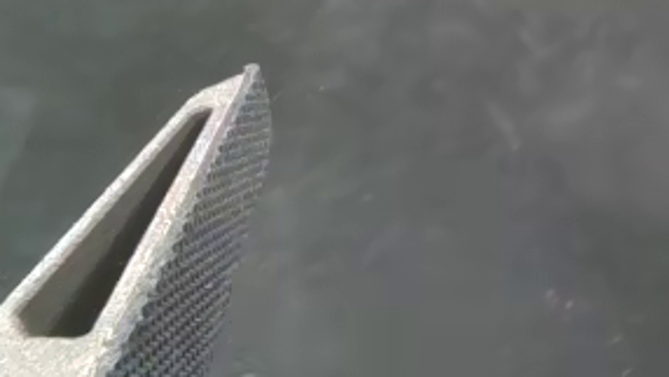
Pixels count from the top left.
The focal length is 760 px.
distance from camera to the spot at pixel 454,108: 29 cm
shallower of the spot at pixel 59,333 and the spot at pixel 578,83: The spot at pixel 59,333
sensor-to-spot at pixel 244,321 distance: 27 cm
